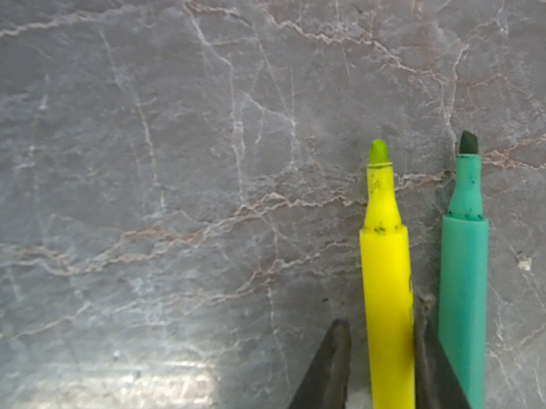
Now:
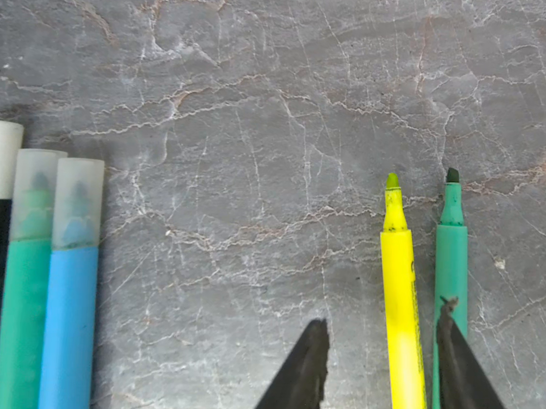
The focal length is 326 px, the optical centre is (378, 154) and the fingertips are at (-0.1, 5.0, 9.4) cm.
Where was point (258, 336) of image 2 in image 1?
[166, 400]
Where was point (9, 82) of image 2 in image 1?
out of view
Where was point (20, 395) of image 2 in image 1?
out of view
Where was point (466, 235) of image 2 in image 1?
[487, 231]
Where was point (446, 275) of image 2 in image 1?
[457, 291]
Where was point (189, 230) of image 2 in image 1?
[27, 243]
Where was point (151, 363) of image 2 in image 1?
out of view
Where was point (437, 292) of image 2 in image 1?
[441, 310]
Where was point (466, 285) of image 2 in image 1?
[485, 302]
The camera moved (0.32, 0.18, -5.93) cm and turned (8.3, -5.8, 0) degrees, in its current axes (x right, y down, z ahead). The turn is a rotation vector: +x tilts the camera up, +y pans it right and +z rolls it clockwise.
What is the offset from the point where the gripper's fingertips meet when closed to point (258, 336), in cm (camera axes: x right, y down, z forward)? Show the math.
Same point in image 1: (166, 400)
Lens distortion: small
Corrected for the turn = (166, 400) rotated by (-8.3, 5.8, 0) degrees = (187, 464)
Parallax in y = 464 - 336 = 128 px
Pixels from centre = 464 - 154 = 310 px
Depth = (focal length × move down - pixels from centre × move ahead) / parallax = (326 × 0.18 - 310 × (-5.93)) / 128 = (58.68 - (-1838.3)) / 128 = 1896.98 / 128 = 14.8 cm
Right of the camera ≈ -5.5 cm
Down from the camera ≈ 7.8 cm
From the fingertips = (right, down, depth) - fingertips = (-5.5, 7.8, 14.8) - (-0.1, 5.0, 9.4) = (-5.4, 2.8, 5.4) cm
Would closing now pinch that exact spot? no
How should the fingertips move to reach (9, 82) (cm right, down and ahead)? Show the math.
Same point in image 1: out of view, so can't triangulate
Depth ≈ 15.0 cm
Right of the camera ≈ -17.1 cm
Down from the camera ≈ -3.1 cm
From the fingertips = (right, down, depth) - fingertips = (-17.1, -3.1, 15.0) - (-0.1, 5.0, 9.4) = (-17.0, -8.1, 5.6) cm
Would closing now pinch that exact spot? no
